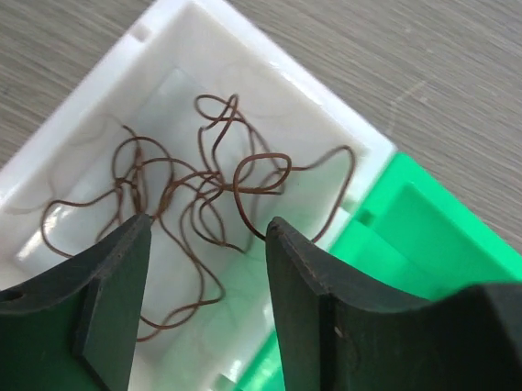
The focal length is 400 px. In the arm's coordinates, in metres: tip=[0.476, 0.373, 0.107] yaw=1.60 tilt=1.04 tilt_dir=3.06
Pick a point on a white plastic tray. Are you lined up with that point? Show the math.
White plastic tray: at (193, 50)
Going straight down, the gripper lands at: (183, 228)
Offset right in the image ≈ 0.001 m
Offset up in the image ≈ 0.087 m
Image right, in the arm's axes = (cos(yaw), sin(yaw)) = (cos(1.60), sin(1.60)) = (-0.029, 1.000)
Image up, in the arm's axes = (-sin(yaw), cos(yaw)) = (-1.000, -0.029)
Move = offset right · image right + offset up · image up = 0.001 · (-0.029, 1.000) + 0.087 · (-1.000, -0.029) = (-0.087, -0.002) m
Target = tip + move = (0.476, 0.373) + (-0.087, -0.002) = (0.389, 0.371) m
Length of the move = √((-0.087)² + (-0.002)²) = 0.087 m
Lined up (within 0.02 m)? 0.087 ≥ 0.02, so no
